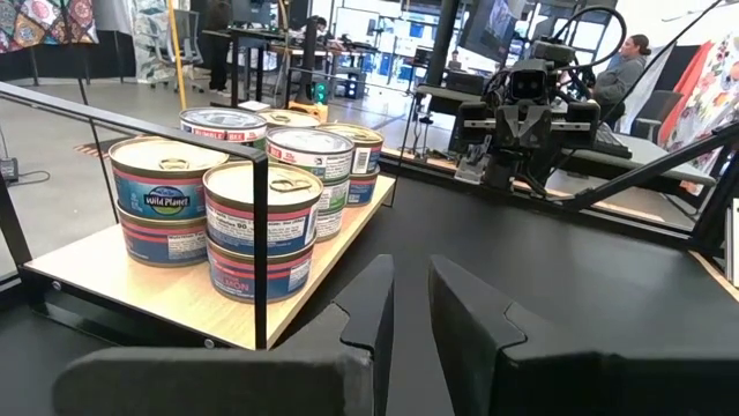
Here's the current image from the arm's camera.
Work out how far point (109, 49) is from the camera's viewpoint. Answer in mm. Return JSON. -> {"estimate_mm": 4762}
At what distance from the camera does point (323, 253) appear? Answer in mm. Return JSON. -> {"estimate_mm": 361}
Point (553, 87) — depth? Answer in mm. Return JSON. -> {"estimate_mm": 550}
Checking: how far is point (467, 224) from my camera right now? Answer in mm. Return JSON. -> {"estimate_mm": 599}
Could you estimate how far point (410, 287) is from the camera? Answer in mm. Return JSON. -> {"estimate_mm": 418}
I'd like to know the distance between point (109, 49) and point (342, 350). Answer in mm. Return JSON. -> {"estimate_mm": 6169}
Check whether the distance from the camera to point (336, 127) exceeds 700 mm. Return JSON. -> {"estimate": false}
